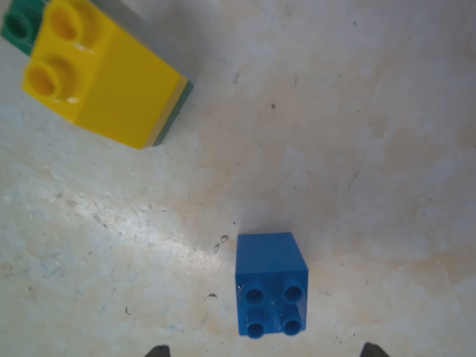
Input: Ranking the objects by how close they appear to the image's bottom edge, closest first, does the green brick located at x=22, y=22 rank above the blue brick located at x=271, y=269?
Output: no
Input: Scanning upward from the bottom edge of the image, which of the yellow brick located at x=94, y=75 or the blue brick located at x=271, y=269 do you hit first?
Output: the blue brick
Input: Suppose the green brick located at x=22, y=22 gets towed away from the yellow brick located at x=94, y=75. Which side of the green brick located at x=22, y=22 is at the back, left or right?
Output: right
Input: If the blue brick located at x=271, y=269 drifted to the right in the image, would it gain clearance from the green brick located at x=22, y=22?
Output: yes
